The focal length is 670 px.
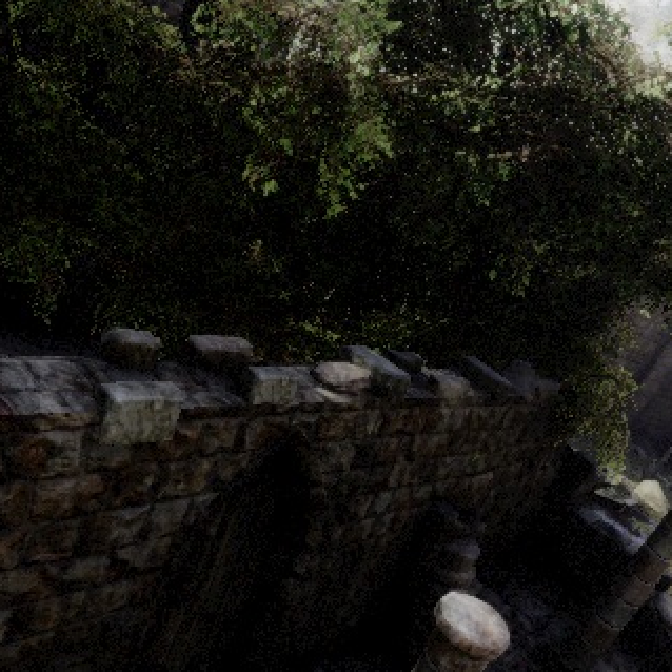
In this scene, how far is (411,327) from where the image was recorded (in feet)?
32.7

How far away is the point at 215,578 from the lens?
23.6 ft

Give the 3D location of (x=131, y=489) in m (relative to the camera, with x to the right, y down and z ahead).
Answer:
(-1.60, 1.25, 5.25)

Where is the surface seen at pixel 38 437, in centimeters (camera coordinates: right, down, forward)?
(-195, 70, 445)

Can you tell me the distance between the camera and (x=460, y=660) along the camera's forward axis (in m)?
4.93

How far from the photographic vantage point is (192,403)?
210 inches

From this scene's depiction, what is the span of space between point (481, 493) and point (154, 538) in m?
6.32

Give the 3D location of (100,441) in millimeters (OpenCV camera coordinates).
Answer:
(-1674, 786, 4799)

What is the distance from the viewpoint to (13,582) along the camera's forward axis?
193 inches

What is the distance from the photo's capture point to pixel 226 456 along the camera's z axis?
19.3ft

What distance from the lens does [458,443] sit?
9.11m

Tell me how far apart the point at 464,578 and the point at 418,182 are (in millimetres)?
5858

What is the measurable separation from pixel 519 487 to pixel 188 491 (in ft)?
25.1

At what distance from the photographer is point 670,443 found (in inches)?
1576

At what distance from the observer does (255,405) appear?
580 centimetres

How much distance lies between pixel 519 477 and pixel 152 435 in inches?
315
